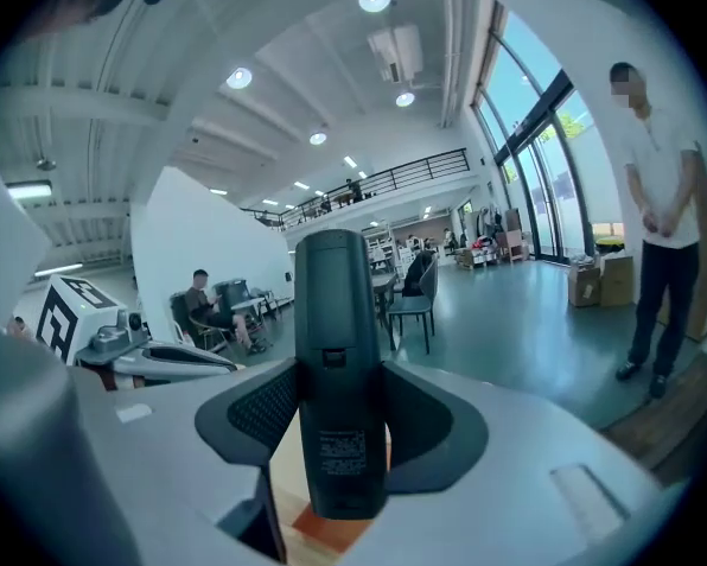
Seen from the camera, of point 451,301 and point 503,312 the further one is point 451,301.
Measured from the camera, point 263,146 sits behind point 189,226 by 284 centimetres.
From where the picture was taken, point 394,121 is about 463 centimetres away.
Measured from the camera, point 451,173 is 453 centimetres away.
